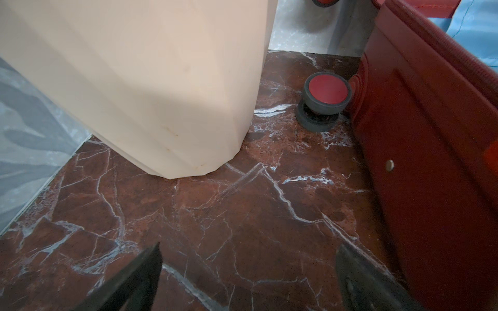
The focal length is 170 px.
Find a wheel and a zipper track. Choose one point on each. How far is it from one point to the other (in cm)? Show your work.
Wheel: pixel (317, 123), depth ≈ 22.3 cm
Zipper track: pixel (450, 50), depth ≈ 10.0 cm
Gap in the image plane ≈ 3.3 cm
Depth gap = 22.3 − 10.0 = 12.3 cm
Total distance = √(gap in the image plane² + depth gap²) = √(3.3² + 12.3²) = 12.7 cm
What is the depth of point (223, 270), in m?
0.14
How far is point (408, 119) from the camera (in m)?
0.13
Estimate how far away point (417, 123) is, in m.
0.12
